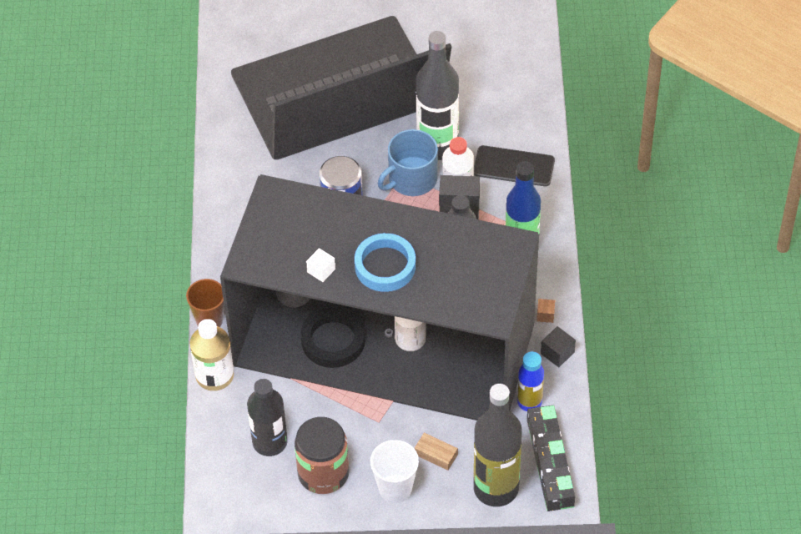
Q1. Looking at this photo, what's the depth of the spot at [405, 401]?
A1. 12.9ft.

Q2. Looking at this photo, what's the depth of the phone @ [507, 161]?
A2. 13.9ft.

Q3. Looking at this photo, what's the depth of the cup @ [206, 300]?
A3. 13.3ft.

